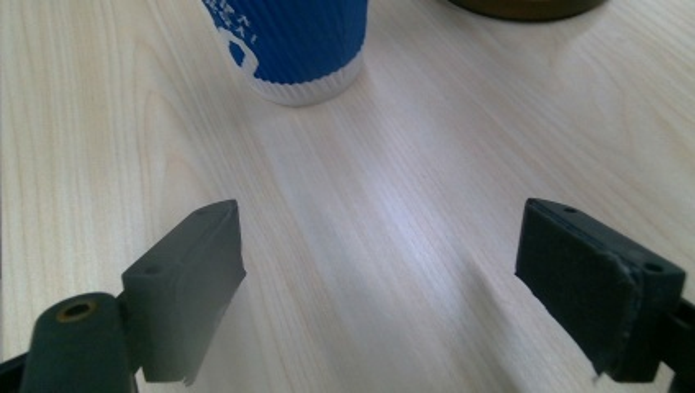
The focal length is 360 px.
Is the spot at pixel (443, 362) nearer to the point the photo was taken from than the spot at pixel (287, 67)? Reply YES or NO. Answer: YES
At what distance from the camera does the spot at pixel (158, 166) appear? Round it. Answer: 0.15 m from the camera.
What depth would a depth sensor at the camera report for the spot at pixel (202, 149)? Round it. Answer: The depth is 0.15 m.
Give the depth of the spot at pixel (341, 151) relative to the camera. Round it. Answer: I'd estimate 0.15 m.
What's the range from the camera to the spot at pixel (366, 69)? Round it. Answer: About 0.17 m.
